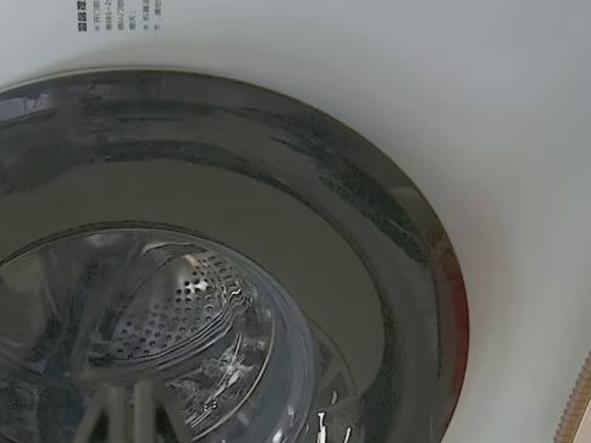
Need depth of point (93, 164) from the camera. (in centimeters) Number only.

31.3

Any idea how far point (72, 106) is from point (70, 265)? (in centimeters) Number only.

14.3

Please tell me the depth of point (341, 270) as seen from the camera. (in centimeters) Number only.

39.5

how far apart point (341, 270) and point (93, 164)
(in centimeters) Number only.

16.9

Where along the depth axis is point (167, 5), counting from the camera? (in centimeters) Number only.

33.0

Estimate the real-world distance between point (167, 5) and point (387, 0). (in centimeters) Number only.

11.9

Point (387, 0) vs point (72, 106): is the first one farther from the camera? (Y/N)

Y

